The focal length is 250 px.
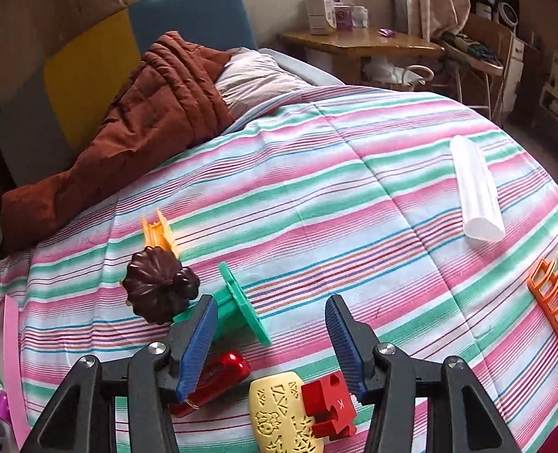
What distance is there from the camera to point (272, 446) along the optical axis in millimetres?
102

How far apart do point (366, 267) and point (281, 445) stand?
0.490ft

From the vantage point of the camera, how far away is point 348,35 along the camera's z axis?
0.697 m

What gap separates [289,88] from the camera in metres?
0.405

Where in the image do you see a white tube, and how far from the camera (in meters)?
(475, 194), 0.193 meters

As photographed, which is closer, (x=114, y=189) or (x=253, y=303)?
(x=253, y=303)

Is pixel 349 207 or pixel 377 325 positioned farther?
pixel 349 207

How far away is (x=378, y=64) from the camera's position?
699 mm

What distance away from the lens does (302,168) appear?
281 millimetres

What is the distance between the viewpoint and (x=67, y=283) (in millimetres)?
225

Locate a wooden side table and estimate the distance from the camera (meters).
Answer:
[358,41], 0.612 meters

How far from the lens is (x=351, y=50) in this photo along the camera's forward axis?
56.7 cm

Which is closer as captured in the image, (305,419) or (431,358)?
(305,419)

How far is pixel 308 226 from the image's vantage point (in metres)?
0.230

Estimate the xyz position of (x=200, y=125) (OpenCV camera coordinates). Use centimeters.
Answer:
(-12.0, -15.6, 34.7)

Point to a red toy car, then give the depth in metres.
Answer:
[216, 380], 0.138 metres

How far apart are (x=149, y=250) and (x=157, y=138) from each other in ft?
0.701

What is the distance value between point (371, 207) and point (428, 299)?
4.14 inches

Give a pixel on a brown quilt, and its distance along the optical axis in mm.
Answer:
(134, 125), 323 mm

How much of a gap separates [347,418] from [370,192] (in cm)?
20.9

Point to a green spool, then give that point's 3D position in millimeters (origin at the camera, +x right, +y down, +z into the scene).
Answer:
(236, 309), at (-28, 55, 158)

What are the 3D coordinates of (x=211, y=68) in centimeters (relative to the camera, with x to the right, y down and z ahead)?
(-14.3, -34.3, 44.5)
